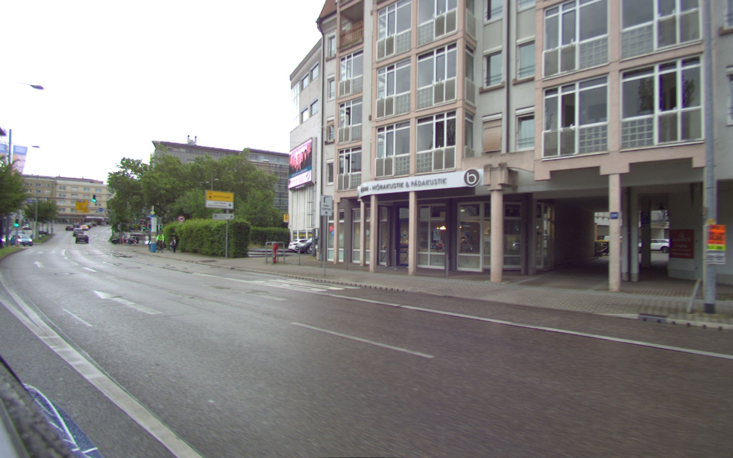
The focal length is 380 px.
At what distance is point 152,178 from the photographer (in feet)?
206

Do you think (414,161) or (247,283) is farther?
(414,161)

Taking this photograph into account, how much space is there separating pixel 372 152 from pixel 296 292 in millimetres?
10011

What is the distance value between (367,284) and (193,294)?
245 inches

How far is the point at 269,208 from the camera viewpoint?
7360cm

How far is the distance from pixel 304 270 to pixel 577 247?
16.4 m

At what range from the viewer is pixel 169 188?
63777 mm

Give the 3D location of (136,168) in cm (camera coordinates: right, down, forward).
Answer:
(-4265, -1096, 7250)

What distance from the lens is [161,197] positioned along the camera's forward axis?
61.3 meters

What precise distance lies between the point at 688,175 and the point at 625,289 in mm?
3837

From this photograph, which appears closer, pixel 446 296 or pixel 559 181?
pixel 446 296

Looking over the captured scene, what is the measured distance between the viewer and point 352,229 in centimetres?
2395

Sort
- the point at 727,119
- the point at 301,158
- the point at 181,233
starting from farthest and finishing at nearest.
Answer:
1. the point at 301,158
2. the point at 181,233
3. the point at 727,119

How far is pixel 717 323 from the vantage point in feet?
25.6

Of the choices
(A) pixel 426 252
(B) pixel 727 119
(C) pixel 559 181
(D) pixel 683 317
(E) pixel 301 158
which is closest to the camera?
(D) pixel 683 317

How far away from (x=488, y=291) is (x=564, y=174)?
514 cm

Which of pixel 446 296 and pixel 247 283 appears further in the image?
pixel 247 283

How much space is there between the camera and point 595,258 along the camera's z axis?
26.5 m

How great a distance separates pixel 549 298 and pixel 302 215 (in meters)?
43.1

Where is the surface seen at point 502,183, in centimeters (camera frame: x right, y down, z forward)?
(519, -157, 1392)

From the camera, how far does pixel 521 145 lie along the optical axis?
15384mm

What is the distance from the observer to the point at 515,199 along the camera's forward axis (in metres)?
17.2

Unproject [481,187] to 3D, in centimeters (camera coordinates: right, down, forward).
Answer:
(465, -152, 1468)
